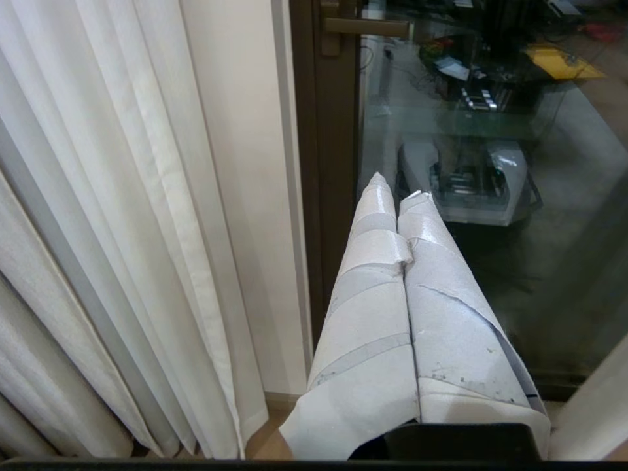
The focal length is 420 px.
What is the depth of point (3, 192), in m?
0.521
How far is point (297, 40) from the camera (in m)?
0.626
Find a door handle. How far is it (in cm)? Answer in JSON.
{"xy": [339, 21], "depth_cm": 56.5}
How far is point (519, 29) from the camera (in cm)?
61.8
